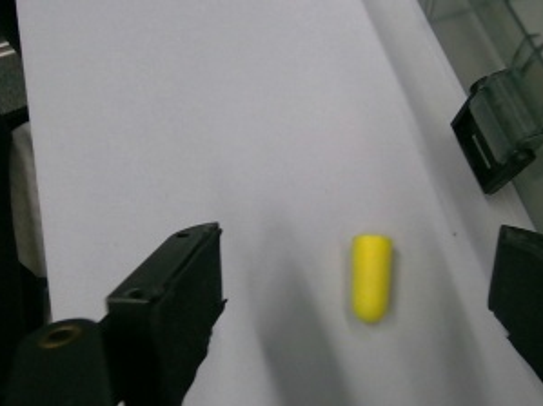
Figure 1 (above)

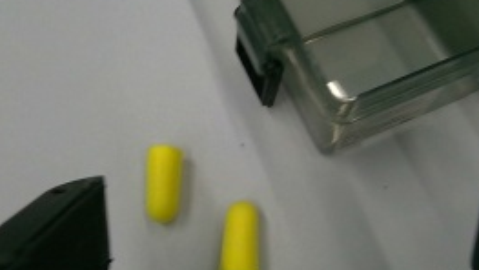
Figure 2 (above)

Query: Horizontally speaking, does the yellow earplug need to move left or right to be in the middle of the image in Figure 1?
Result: left
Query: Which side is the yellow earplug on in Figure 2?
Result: left
